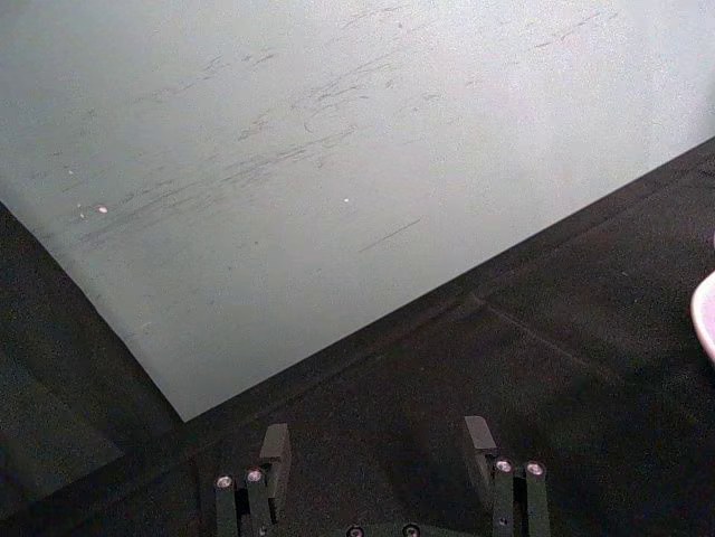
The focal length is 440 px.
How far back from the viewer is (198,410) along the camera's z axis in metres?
0.74

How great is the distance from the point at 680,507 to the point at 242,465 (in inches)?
11.18

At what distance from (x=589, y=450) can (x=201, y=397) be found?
63.6 cm

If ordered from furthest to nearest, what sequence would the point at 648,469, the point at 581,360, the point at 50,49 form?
1. the point at 50,49
2. the point at 581,360
3. the point at 648,469

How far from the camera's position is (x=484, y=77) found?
2.410ft

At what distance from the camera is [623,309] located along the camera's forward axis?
13.44 inches

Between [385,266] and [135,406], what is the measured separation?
44.7 cm

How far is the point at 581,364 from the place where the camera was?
1.022 ft

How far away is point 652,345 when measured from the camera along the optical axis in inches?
11.96

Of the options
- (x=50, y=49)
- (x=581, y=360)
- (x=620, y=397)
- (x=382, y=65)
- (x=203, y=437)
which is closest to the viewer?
(x=620, y=397)

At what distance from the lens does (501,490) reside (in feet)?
0.47

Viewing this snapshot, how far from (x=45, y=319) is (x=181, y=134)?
298 mm

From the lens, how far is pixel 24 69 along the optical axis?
1.744ft

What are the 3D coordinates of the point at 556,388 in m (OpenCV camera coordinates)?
(0.136, 0.087, 0.301)

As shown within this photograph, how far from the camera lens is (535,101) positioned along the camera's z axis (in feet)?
2.56

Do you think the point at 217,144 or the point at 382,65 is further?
the point at 382,65

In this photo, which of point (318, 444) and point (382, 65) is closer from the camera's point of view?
point (318, 444)

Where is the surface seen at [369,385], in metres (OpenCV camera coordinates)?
(0.008, 0.104, 0.369)

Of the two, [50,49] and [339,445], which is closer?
[339,445]

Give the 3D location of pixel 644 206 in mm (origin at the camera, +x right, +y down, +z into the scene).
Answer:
(294, -57, 450)

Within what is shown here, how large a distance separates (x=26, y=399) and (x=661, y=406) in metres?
0.66

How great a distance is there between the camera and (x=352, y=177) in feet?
2.33
